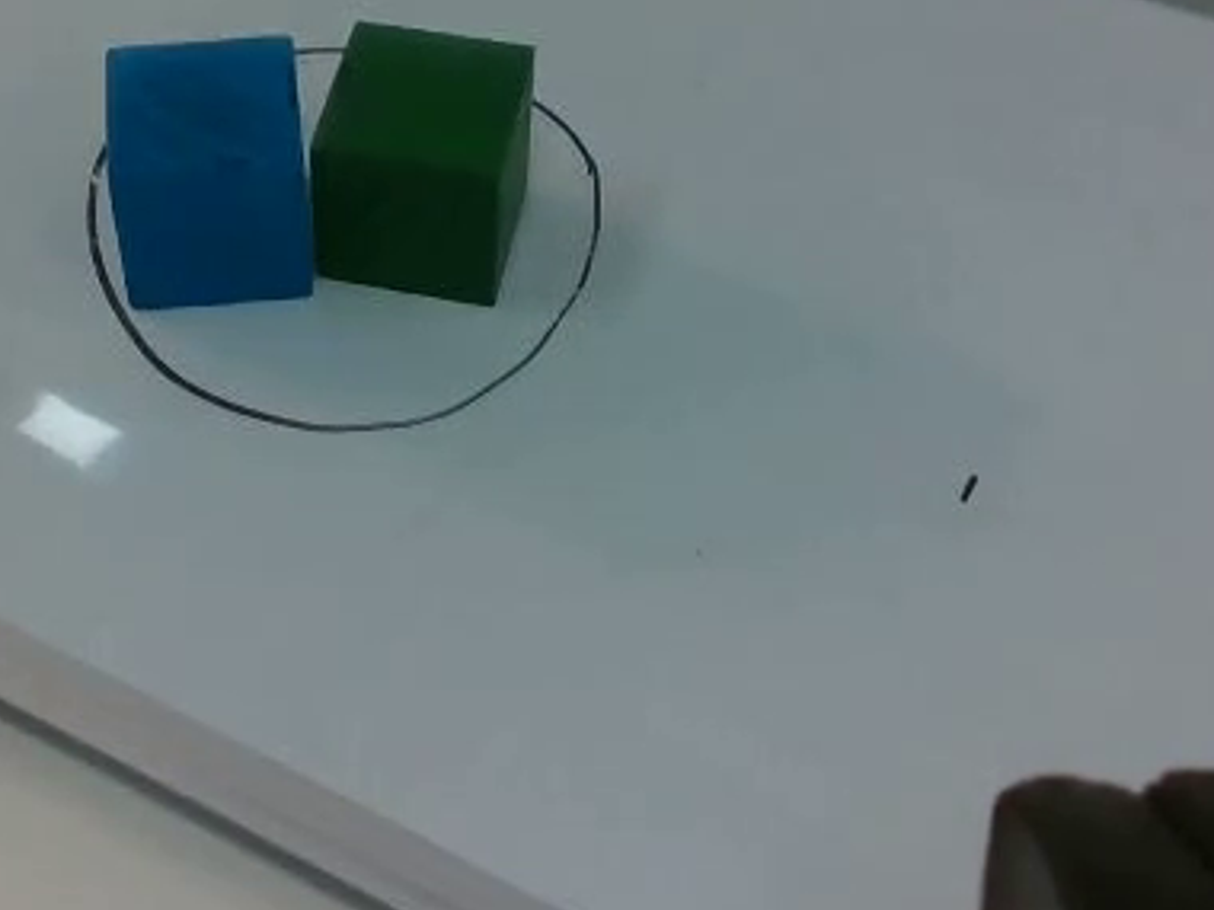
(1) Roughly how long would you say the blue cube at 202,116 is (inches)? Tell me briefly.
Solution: At full length, the blue cube at 202,116 measures close to 2.7 inches.
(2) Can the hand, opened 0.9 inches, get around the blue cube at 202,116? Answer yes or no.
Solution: no
